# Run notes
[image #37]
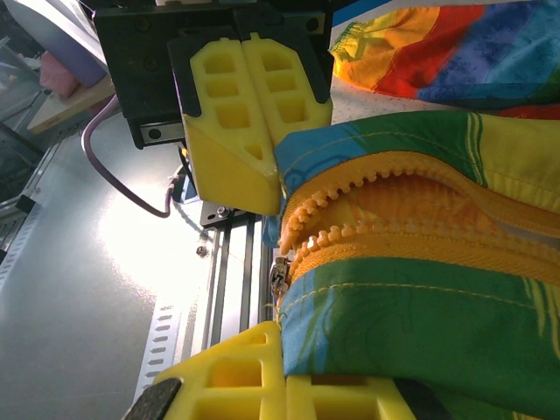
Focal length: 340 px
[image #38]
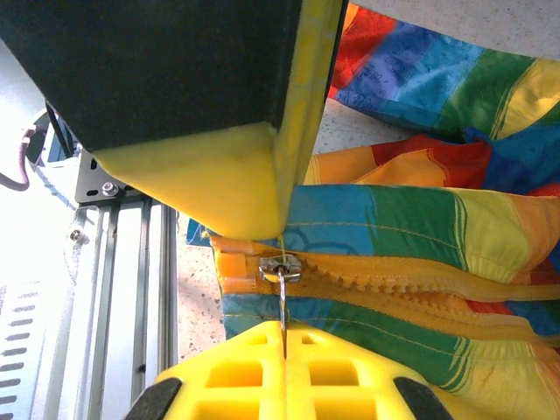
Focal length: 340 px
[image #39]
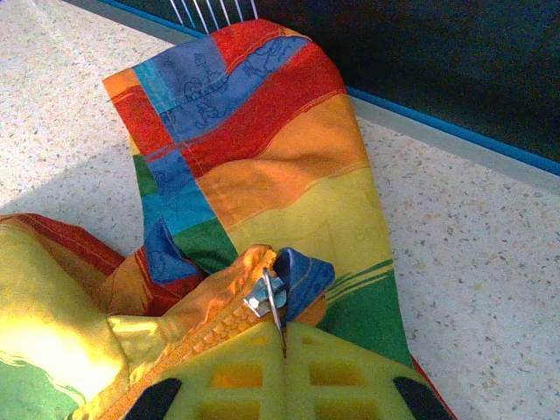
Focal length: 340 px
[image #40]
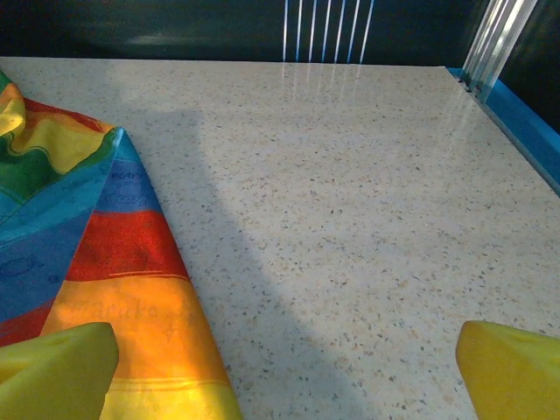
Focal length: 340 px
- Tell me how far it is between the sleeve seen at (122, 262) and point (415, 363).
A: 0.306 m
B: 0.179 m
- B
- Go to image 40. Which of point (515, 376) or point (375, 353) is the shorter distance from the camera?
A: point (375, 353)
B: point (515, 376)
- B
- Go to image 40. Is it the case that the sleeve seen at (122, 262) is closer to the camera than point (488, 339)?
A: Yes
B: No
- B
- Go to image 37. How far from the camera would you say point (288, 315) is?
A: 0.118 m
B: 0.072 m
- B
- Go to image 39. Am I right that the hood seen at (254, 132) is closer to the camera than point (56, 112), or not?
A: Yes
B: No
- A
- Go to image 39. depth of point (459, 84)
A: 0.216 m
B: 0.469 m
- A
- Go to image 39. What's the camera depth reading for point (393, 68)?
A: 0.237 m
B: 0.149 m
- A
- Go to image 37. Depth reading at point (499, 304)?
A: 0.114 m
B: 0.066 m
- B
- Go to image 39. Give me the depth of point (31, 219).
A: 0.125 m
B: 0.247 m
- B
